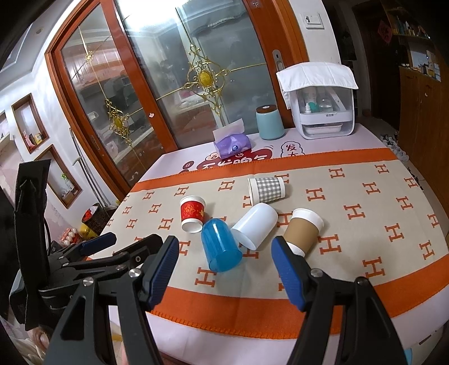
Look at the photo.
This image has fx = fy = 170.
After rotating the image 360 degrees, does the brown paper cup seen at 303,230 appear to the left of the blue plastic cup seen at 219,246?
No

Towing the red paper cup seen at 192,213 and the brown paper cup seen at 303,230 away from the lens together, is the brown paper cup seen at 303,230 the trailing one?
Yes

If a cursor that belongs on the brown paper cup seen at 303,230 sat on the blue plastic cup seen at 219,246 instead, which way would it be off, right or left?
Left

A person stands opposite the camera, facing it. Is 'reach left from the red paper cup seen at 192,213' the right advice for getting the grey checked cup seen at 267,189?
Yes

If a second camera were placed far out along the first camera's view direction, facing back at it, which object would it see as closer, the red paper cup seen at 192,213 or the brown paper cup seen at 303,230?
The red paper cup

